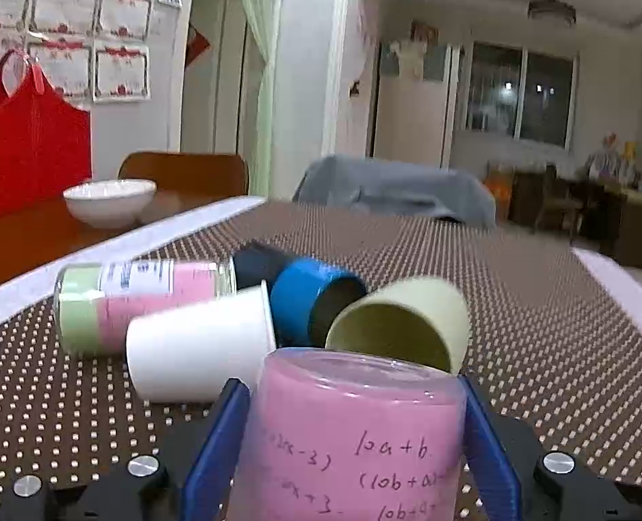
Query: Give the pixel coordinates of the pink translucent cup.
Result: (349, 503)
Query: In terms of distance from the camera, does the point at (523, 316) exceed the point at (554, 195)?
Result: nope
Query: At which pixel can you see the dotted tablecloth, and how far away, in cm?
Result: (552, 334), 34.5 cm
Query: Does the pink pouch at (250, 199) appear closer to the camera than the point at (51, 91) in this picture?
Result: can't see any pink pouch
